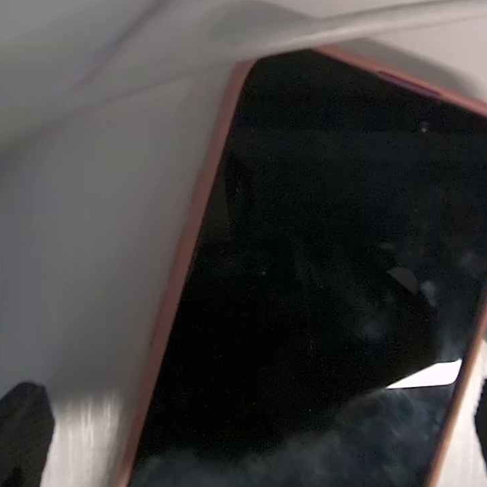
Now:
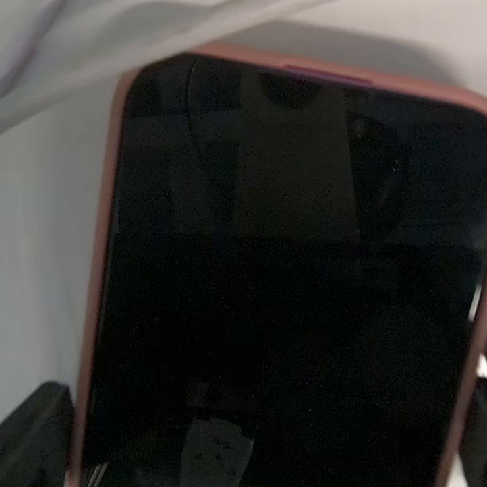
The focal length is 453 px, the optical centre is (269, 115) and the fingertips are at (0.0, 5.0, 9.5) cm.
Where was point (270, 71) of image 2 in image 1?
[364, 74]
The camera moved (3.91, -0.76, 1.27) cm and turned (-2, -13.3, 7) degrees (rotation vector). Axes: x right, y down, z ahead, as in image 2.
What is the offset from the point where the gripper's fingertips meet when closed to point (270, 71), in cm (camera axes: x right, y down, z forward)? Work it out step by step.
Match in image 1: (364, 74)
Lens distortion: small
Corrected for the turn = (364, 74) rotated by (2, 13.3, -7) degrees = (475, 35)
Disparity in x = 475 - 270 = 205 px
Pixels from centre = 475 - 269 = 206 px
Depth = (focal length * move right - pixels from centre * move ahead) / disparity = (453 * 3.91 - 206 * 1.27) / 205 = (1771.23 - 261.62) / 205 = 1509.61 / 205 = 7.4 cm
Right of the camera = (x - centre x) * depth / focal length = (270 - 269) * 7.4 / 453 = 0.0 cm
Down from the camera = (y - centre y) * depth / focal length = (71 - 115) * 7.4 / 453 = -0.7 cm
From the fingertips = (right, down, depth) - fingertips = (0.0, -0.7, 7.4) - (0.0, 5.0, 9.5) = (0.0, -5.7, -2.1) cm
Between the fingers? no
